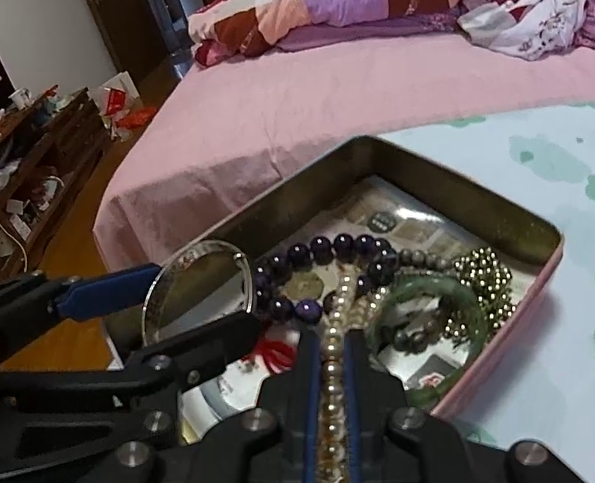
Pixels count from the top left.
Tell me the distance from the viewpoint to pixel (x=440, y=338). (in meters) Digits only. 0.19
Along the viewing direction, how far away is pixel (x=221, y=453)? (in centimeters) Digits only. 7
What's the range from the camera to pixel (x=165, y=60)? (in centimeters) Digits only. 355
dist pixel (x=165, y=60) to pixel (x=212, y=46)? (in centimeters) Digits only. 288
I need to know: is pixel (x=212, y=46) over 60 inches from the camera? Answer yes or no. No
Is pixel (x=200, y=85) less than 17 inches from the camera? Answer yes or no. No
